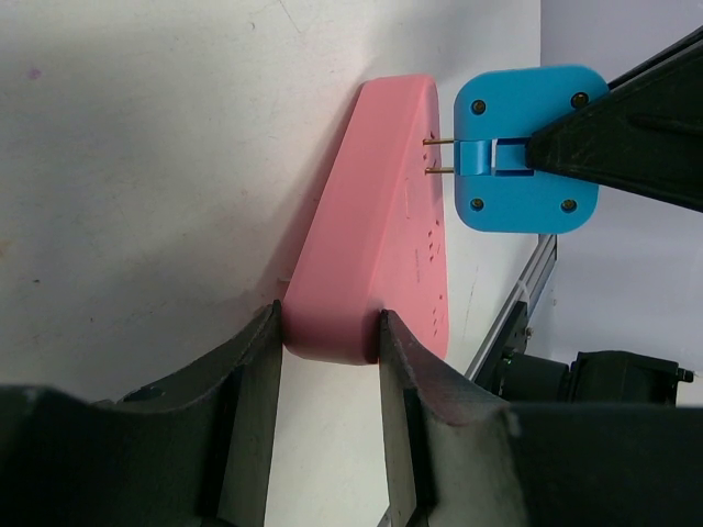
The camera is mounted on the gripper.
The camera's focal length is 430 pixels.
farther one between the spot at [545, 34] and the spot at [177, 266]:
spot at [545, 34]
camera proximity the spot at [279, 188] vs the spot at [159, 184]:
spot at [159, 184]
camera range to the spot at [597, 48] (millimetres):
488
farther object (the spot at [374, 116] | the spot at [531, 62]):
spot at [531, 62]
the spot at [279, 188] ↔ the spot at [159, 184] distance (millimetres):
49
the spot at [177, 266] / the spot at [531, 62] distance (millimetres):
426
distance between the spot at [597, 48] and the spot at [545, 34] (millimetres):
60
